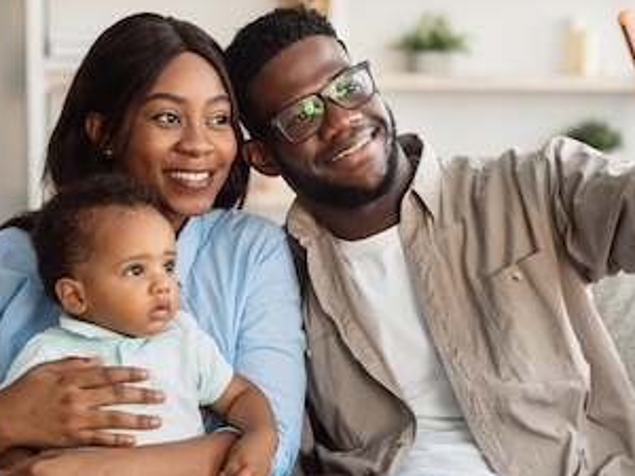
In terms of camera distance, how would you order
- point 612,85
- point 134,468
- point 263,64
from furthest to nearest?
1. point 612,85
2. point 263,64
3. point 134,468

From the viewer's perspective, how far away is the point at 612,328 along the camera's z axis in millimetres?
2100

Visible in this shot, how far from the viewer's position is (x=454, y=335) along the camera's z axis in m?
1.93

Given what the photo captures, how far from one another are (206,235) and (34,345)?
0.94ft

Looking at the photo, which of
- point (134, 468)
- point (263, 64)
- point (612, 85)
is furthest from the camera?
point (612, 85)

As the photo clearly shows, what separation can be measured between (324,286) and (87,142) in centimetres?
38

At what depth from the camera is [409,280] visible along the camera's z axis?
1.99m

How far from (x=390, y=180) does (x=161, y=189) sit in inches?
11.3

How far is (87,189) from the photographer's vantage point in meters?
1.88

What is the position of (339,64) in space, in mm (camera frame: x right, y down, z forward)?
(29, -223, 2080)

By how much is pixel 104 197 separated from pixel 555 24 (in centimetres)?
437

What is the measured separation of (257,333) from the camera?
1954mm

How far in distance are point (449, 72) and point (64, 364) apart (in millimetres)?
4222

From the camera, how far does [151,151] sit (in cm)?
201

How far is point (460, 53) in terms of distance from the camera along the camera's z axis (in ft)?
19.6

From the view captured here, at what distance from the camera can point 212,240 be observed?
80.2 inches

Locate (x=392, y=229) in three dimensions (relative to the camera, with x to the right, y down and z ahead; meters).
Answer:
(0.09, -0.01, 2.02)

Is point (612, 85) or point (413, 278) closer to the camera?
point (413, 278)

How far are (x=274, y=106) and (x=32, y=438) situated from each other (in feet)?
1.81

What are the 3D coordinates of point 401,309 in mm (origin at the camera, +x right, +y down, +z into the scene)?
(103, 89, 1980)

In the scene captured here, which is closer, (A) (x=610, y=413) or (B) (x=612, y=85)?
(A) (x=610, y=413)

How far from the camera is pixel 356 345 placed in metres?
1.96
